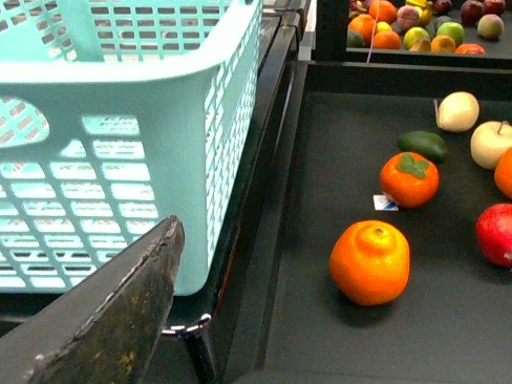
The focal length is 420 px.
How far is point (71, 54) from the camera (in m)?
0.485
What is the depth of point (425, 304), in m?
0.491
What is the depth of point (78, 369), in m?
0.063
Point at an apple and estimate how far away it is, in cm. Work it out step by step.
Pixel: (494, 137)
Endpoints: (473, 160), (508, 124)
Apparent span = √((508 - 473)² + (160 - 124)²) = 50 px
Real span ≈ 9.1 cm
Distance from the camera = focal length · real span / apparent span = 420 · 9.1 / 50 = 76.4 cm
